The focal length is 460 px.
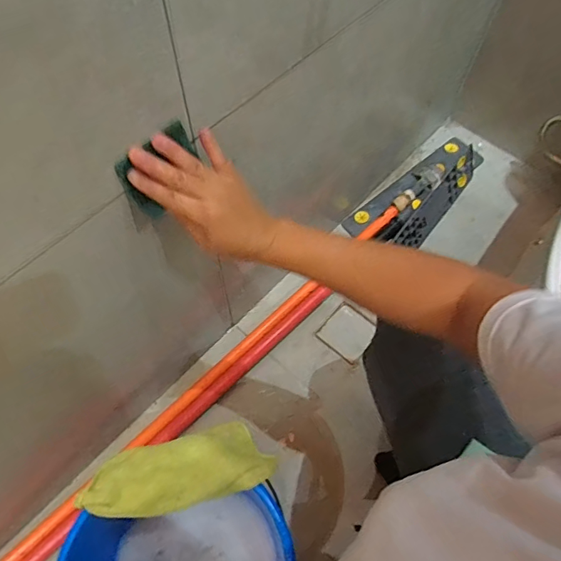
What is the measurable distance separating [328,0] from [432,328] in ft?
1.164

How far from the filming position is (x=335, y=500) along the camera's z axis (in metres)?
0.768

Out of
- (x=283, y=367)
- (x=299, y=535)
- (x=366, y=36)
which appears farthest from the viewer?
(x=283, y=367)

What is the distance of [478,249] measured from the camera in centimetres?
102.6

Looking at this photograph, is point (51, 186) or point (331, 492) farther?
point (331, 492)

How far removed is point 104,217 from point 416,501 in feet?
1.137

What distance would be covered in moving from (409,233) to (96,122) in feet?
2.348

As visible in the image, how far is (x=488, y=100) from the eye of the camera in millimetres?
1065

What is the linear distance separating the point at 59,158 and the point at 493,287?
1.214 ft

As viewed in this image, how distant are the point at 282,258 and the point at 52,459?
0.567m

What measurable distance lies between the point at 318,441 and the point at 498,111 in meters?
0.843

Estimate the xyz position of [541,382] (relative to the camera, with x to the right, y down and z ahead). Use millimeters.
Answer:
(158, 61, 278)

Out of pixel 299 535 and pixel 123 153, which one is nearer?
pixel 123 153

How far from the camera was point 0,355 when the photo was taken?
0.466 metres

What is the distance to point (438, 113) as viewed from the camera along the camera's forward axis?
3.509 feet

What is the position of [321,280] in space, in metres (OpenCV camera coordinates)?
(0.041, 0.000, 0.460)

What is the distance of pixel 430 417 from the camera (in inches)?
20.62

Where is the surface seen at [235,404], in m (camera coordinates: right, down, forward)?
(-0.082, 0.227, 0.841)

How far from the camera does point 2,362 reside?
0.473 meters

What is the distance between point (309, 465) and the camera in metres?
0.788

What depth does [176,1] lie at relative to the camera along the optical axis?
1.125 ft

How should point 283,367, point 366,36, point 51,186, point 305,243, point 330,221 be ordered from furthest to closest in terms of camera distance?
1. point 330,221
2. point 283,367
3. point 366,36
4. point 305,243
5. point 51,186

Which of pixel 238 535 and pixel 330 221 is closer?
pixel 238 535
